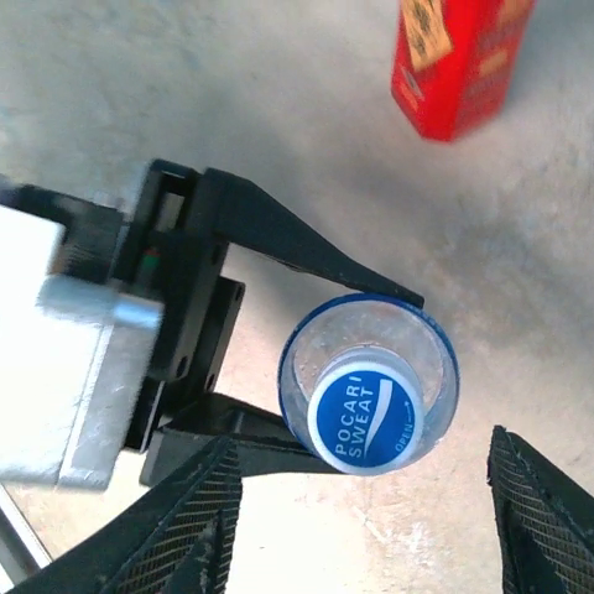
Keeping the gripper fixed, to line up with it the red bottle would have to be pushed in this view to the left.
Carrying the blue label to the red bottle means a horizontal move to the right in the frame.
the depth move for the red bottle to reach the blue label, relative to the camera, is closer
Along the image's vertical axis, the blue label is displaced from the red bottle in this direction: down.
